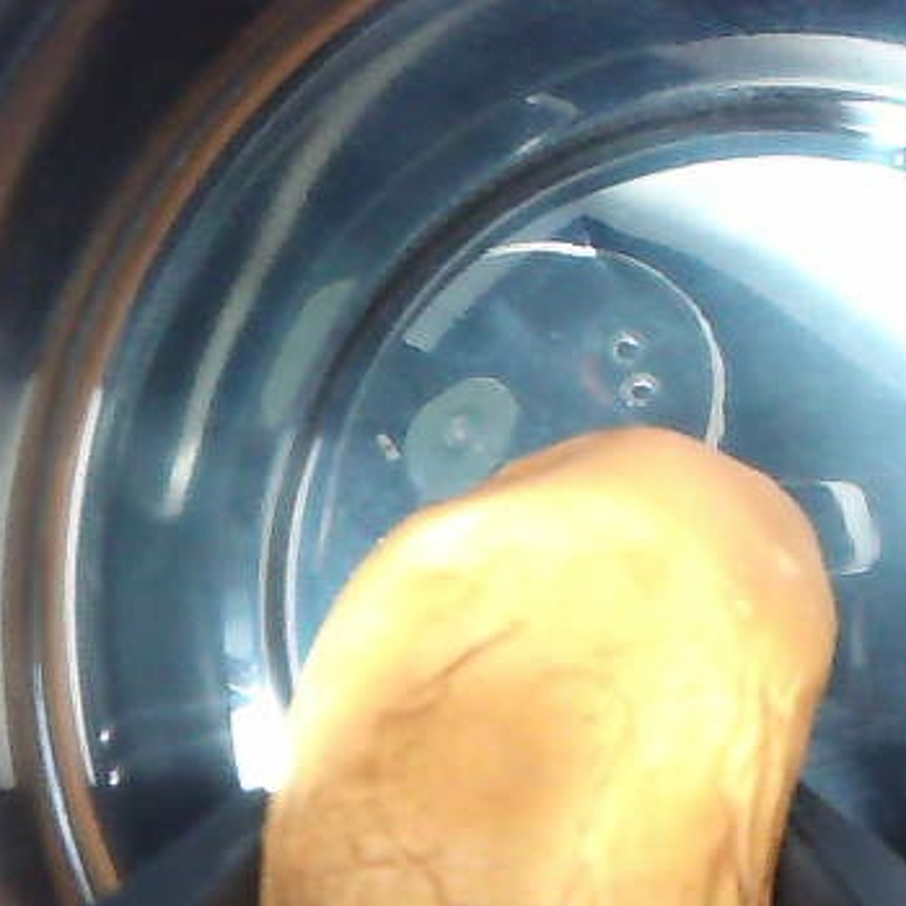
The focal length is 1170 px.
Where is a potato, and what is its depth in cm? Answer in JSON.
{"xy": [560, 687], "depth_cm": 9.2}
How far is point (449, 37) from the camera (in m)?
0.145
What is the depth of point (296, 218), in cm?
15.8
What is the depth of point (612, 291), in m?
0.169
